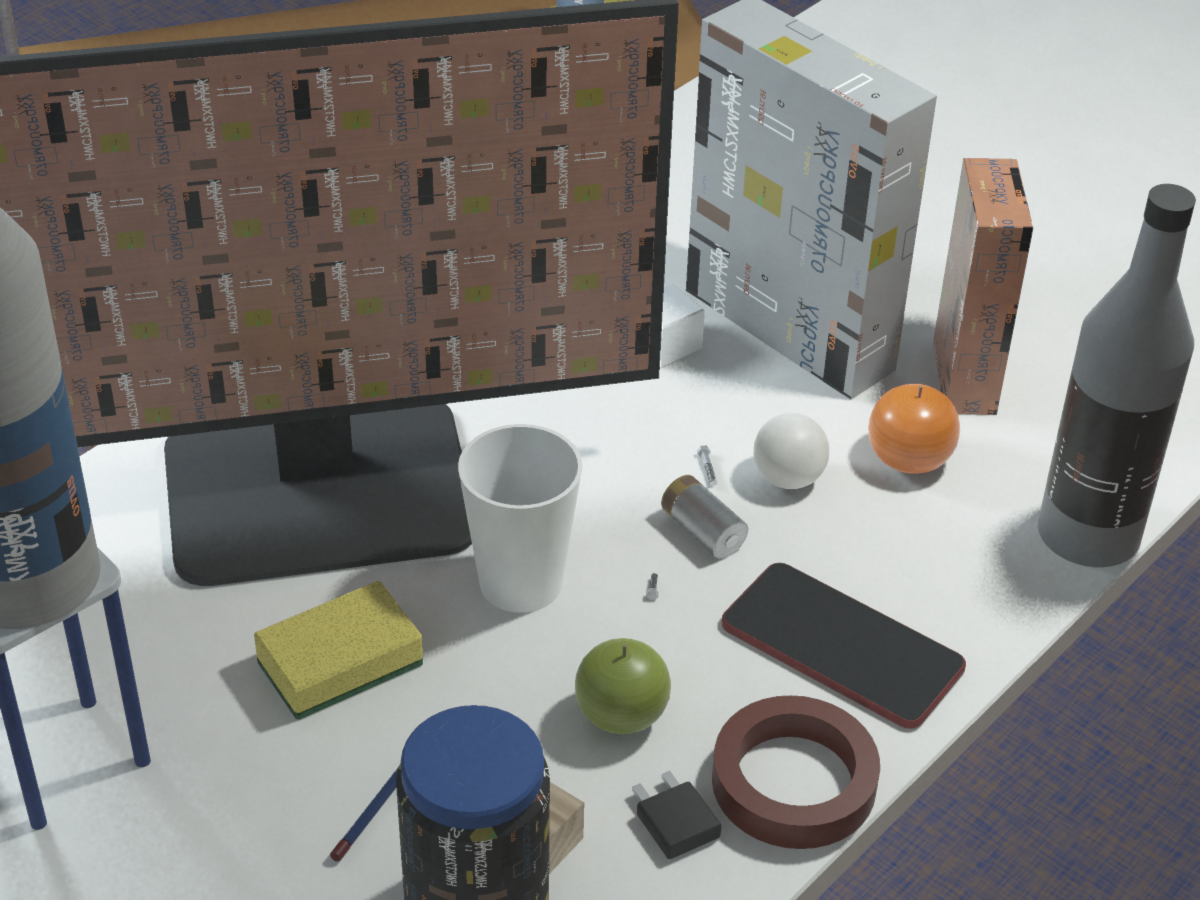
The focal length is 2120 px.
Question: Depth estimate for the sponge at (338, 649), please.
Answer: 142 cm

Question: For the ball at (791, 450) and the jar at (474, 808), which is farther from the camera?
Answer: the ball

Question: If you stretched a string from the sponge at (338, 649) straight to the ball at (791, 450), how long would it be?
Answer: 37 cm

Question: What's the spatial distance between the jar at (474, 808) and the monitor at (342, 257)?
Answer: 43 cm

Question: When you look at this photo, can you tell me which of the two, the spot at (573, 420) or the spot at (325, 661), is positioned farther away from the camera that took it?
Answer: the spot at (573, 420)

